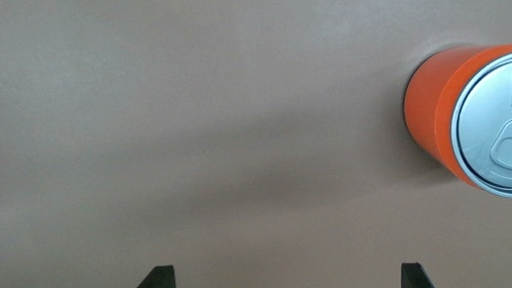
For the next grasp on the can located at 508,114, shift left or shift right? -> Right
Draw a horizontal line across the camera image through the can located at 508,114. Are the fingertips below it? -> Yes
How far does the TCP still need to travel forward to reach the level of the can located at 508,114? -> About 10.1 inches
